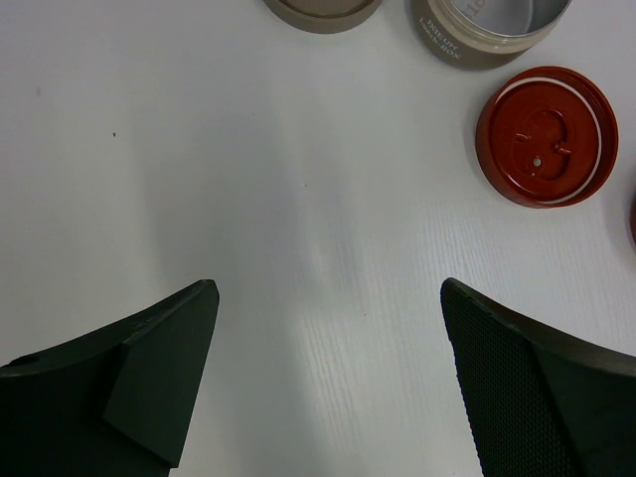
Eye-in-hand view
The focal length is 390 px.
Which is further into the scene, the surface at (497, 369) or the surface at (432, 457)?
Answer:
The surface at (432, 457)
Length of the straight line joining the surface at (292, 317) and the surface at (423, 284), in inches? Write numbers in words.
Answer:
Four inches
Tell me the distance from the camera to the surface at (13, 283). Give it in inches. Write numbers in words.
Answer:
Eleven inches
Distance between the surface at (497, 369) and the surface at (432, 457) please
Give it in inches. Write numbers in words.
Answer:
Ten inches
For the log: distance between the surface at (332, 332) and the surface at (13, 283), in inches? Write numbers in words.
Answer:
Ten inches
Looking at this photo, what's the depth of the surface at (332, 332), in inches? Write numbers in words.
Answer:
Twelve inches
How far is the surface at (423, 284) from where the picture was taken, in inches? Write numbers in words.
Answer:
Twelve inches
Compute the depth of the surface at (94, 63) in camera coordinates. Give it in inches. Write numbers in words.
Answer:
Twelve inches
